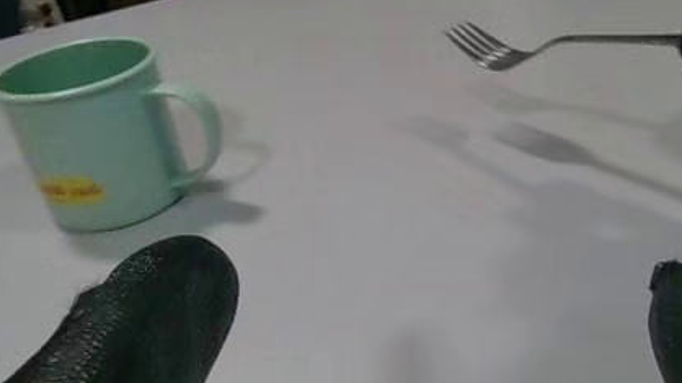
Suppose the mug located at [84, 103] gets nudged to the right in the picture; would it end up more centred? yes
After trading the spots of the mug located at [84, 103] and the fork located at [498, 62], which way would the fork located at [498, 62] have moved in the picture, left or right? left
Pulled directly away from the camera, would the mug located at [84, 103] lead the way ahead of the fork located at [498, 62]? no
